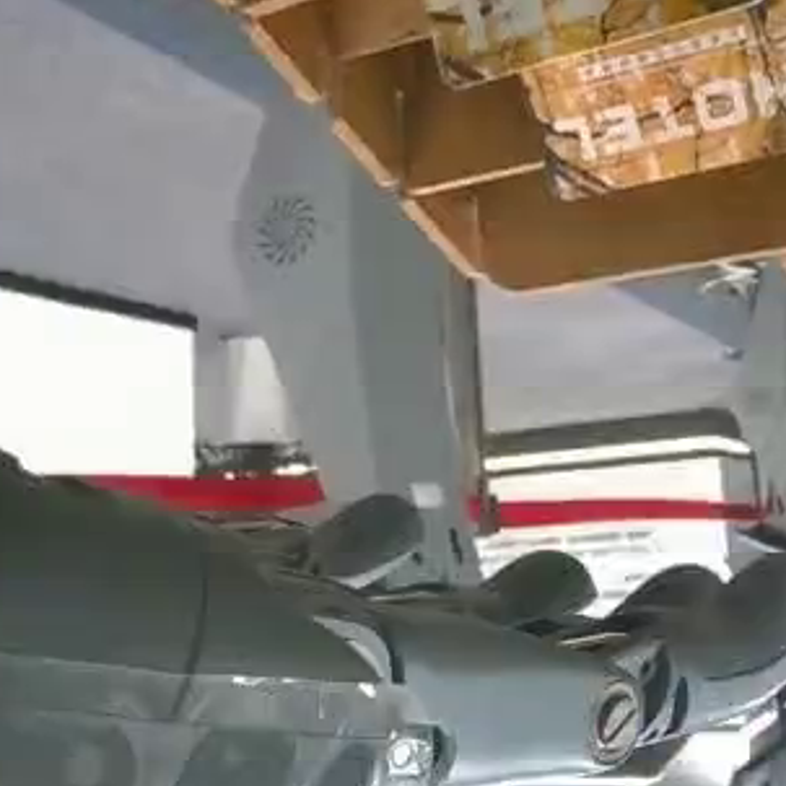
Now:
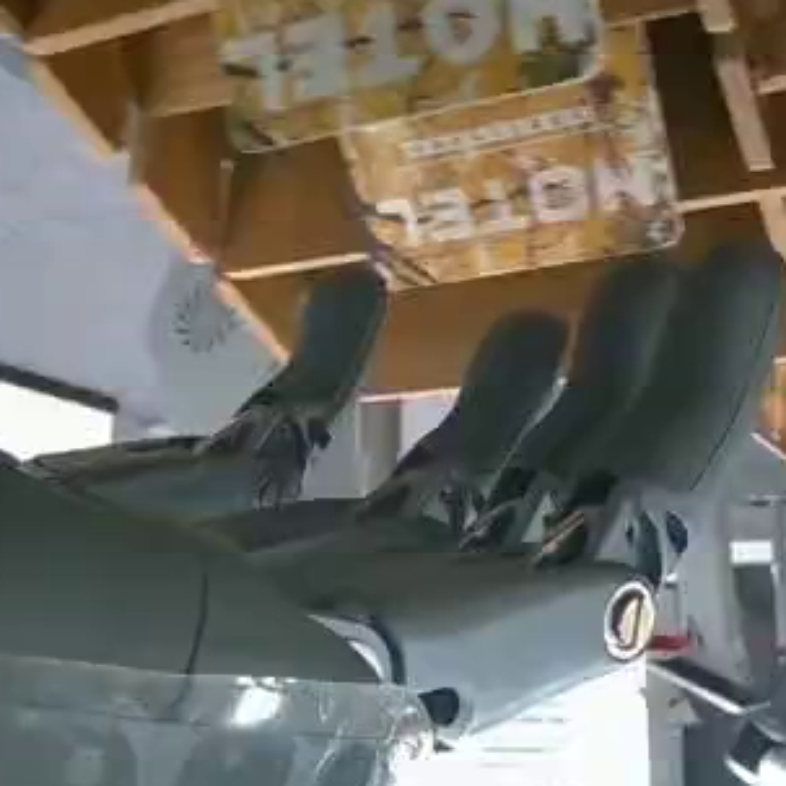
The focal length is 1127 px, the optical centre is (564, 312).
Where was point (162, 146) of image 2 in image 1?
[349, 85]
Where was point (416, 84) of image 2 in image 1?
[605, 18]
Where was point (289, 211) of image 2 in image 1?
[458, 133]
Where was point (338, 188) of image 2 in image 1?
[516, 111]
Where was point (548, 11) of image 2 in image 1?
out of view
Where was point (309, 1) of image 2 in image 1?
out of view
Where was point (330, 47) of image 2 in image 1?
out of view
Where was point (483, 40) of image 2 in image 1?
out of view
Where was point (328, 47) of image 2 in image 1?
out of view
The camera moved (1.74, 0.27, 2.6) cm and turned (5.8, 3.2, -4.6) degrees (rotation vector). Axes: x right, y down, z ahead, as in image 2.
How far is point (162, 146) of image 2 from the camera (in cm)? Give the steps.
Match in image 1: (349, 85)
Lens distortion: small
Without the rotation = (349, 85) rotated by (-5.8, -3.2, 4.6) degrees = (301, 181)
Shift in x = 301 - 162 = 139 px
Pixels from centre = 301 - 564 = -263 px
Depth = (focal length × move right - pixels from centre × move ahead) / shift = (1127 × 1.74 - (-263) × 2.6) / 139 = (1960.98 - (-683.8)) / 139 = 2644.78 / 139 = 19.0 cm
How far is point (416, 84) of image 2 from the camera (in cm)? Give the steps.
Match in image 1: (605, 18)
Lens distortion: small
Without the rotation = (605, 18) rotated by (-5.8, -3.2, 4.6) degrees = (560, 139)
Shift in x = 560 - 416 = 144 px
Pixels from centre = 560 - 564 = -4 px
Depth = (focal length × move right - pixels from centre × move ahead) / shift = (1127 × 1.74 - (-4) × 2.6) / 144 = (1960.98 - (-10.4)) / 144 = 1971.38 / 144 = 13.7 cm
